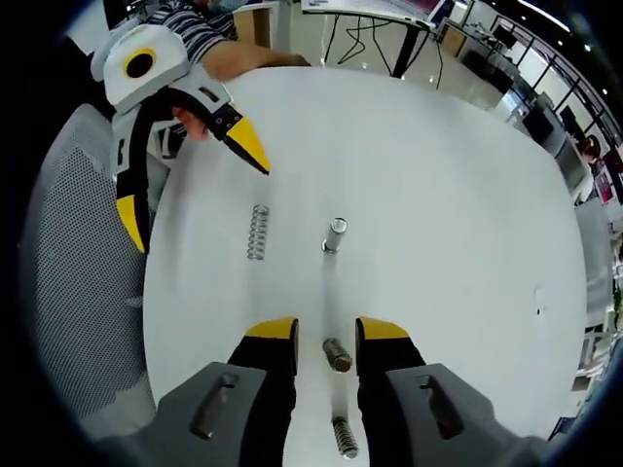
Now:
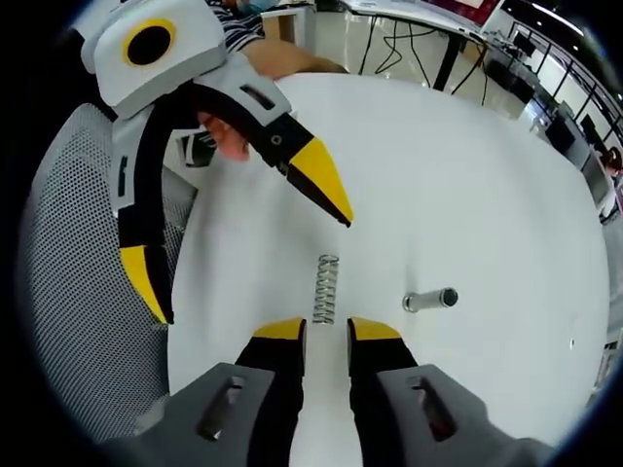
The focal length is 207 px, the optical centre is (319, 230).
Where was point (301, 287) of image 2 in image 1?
[245, 233]
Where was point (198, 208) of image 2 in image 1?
[170, 183]
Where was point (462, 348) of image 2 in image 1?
[391, 290]
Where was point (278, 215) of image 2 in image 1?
[231, 182]
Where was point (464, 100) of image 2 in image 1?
[413, 83]
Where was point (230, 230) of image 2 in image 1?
[195, 196]
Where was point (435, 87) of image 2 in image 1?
[393, 74]
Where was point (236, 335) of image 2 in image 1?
[197, 275]
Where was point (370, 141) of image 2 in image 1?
[309, 122]
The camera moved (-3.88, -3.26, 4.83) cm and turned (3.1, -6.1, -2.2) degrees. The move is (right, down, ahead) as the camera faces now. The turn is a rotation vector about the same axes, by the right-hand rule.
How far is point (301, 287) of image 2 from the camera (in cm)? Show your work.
In image 1: (245, 233)
Lens distortion: small
Corrected for the turn = (245, 233) rotated by (-3.1, 6.1, 2.2) degrees = (269, 242)
Disparity in y = 242 − 287 = -45 px
Pixels from centre = 242 − 230 = 12 px
Depth = (focal length × move down − pixels from centre × move ahead) / disparity = (207 × (-3.26) − 12 × 4.83) / (-45) = (-674.82 − 57.96) / (-45) = -732.78 / (-45) = 16.3 cm
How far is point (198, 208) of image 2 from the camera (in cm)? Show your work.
In image 1: (170, 183)
Lens distortion: too large to triangulate
Estimated depth ≈ 18.5 cm
